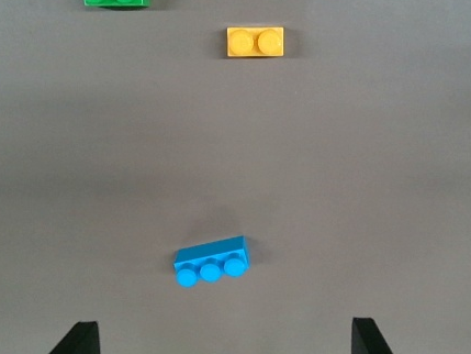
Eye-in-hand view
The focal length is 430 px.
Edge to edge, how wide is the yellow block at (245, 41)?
3.1 centimeters
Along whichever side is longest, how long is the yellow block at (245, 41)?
5.9 centimeters
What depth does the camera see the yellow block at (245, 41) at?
46.0 centimeters
